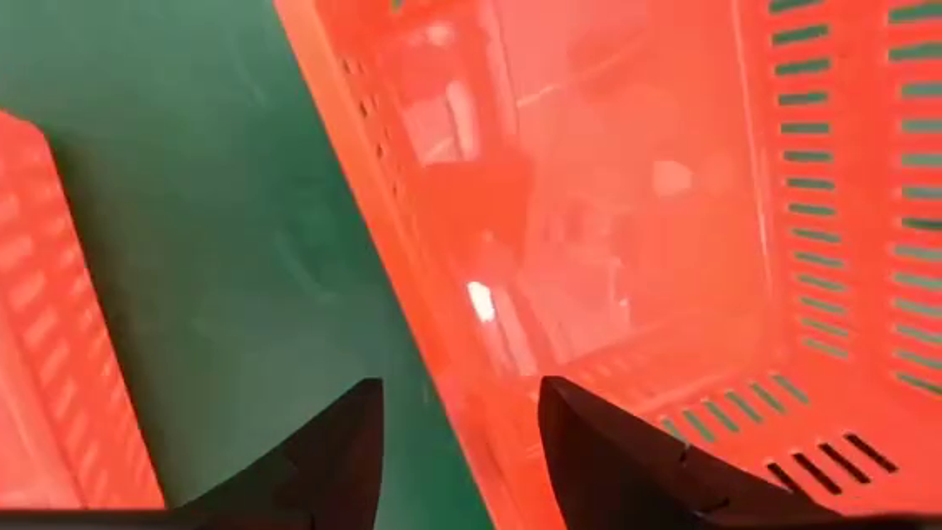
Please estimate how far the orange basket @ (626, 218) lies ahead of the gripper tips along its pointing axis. Looks like 4.4 centimeters.
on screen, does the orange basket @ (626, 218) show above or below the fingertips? The orange basket @ (626, 218) appears above the fingertips in the picture.
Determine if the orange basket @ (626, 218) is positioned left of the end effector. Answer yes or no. no
